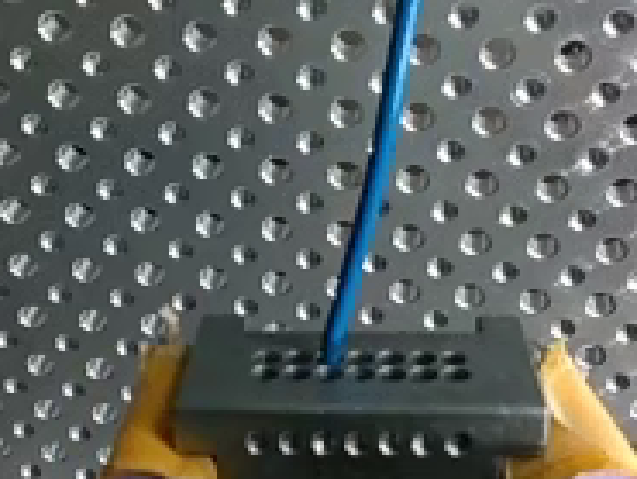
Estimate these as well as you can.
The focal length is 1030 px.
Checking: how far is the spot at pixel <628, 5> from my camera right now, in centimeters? Around 26.5 cm.
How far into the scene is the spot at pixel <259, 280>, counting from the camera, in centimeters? I'd estimate 32.5 cm.
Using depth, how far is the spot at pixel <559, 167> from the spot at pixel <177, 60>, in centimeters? Around 11.1 cm.
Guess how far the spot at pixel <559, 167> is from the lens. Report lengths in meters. Looks like 0.292 m.
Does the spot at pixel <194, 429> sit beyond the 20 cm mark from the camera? no
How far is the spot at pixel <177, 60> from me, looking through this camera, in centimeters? About 28.6 cm from the camera.
